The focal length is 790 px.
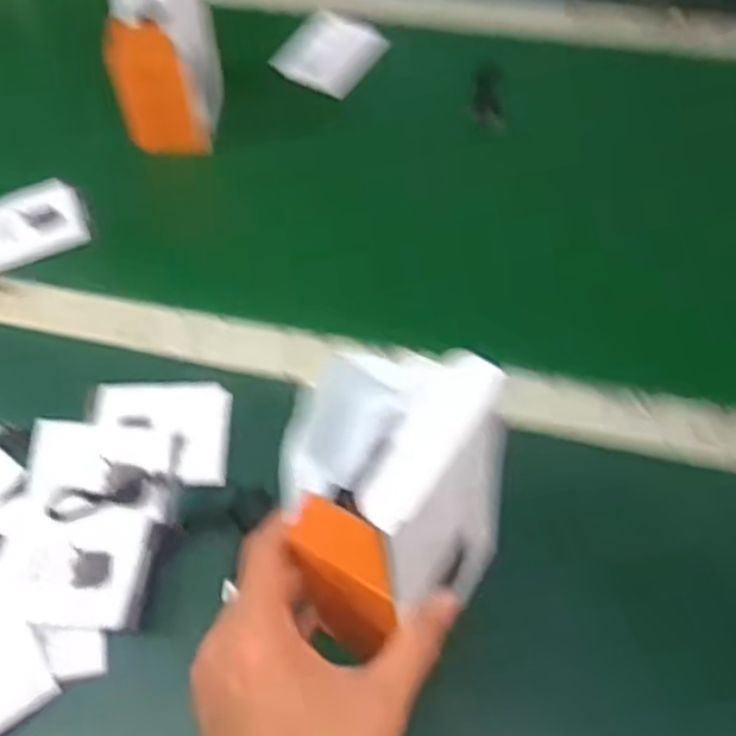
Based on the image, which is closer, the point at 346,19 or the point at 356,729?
the point at 356,729

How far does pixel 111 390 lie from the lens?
1.869 ft

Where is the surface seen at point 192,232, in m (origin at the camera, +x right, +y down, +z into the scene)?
(-0.185, -0.144, 0.788)

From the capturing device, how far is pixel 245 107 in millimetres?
756

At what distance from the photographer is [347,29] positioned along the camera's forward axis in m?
0.77

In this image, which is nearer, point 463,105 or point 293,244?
point 463,105

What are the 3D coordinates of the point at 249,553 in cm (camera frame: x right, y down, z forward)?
(-6.0, 8.5, 39.4)

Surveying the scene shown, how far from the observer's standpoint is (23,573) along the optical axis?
0.51 m

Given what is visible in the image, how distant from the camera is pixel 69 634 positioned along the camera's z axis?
0.50 meters

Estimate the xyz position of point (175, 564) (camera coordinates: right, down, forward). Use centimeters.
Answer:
(-12.5, 11.9, 51.4)

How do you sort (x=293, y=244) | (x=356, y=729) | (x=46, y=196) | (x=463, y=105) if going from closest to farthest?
(x=356, y=729), (x=46, y=196), (x=463, y=105), (x=293, y=244)

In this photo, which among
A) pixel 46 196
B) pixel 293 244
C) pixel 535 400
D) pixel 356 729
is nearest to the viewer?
pixel 356 729

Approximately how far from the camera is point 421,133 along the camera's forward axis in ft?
2.55

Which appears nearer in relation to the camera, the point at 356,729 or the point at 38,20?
the point at 356,729

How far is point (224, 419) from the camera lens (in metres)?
0.57

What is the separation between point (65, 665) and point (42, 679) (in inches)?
0.58

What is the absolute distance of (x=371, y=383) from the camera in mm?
408

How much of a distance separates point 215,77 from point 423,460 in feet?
1.60

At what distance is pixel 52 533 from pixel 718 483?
0.43 m

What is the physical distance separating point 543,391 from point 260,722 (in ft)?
1.03

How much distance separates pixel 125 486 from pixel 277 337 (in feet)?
0.51

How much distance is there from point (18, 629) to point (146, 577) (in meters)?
0.08

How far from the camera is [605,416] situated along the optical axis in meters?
0.58
